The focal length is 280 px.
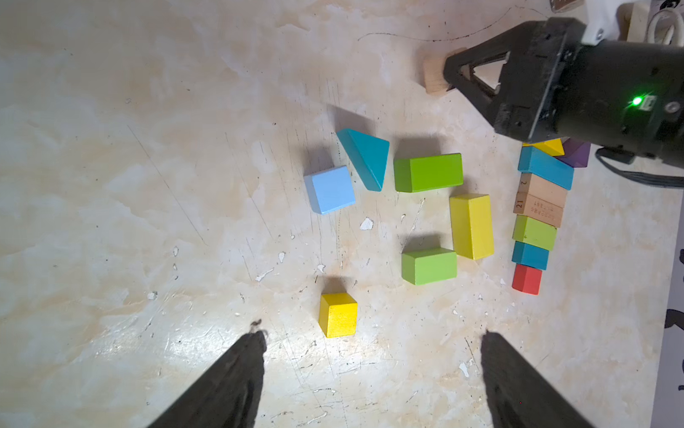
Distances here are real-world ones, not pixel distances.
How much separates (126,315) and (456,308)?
0.296 metres

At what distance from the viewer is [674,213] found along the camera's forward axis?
0.492 metres

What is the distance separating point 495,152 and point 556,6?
212 mm

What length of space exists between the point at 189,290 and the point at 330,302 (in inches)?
4.16

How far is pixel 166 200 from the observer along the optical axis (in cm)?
21.2

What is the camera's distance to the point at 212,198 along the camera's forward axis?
0.222 metres

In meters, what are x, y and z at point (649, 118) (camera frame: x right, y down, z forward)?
(0.166, -0.048, 0.134)

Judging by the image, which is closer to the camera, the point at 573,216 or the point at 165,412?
the point at 165,412

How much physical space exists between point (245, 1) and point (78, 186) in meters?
0.167

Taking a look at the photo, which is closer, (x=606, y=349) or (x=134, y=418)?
(x=134, y=418)

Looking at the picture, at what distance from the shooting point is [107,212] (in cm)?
20.2

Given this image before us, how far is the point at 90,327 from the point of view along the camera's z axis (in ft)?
0.677

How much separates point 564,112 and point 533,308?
29.1 centimetres

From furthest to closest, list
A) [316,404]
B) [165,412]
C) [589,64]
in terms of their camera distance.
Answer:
[316,404], [589,64], [165,412]

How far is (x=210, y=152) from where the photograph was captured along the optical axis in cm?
21.8

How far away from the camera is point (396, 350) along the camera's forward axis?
0.960 feet

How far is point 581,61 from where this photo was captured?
0.509ft

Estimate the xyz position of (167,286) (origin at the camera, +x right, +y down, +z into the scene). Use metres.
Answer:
(-0.123, 0.047, 0.218)

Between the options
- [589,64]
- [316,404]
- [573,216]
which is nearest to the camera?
[589,64]

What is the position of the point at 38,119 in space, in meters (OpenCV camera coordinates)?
(-0.184, -0.055, 0.185)

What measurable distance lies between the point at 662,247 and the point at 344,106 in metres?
0.662

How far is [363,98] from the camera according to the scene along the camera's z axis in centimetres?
25.4
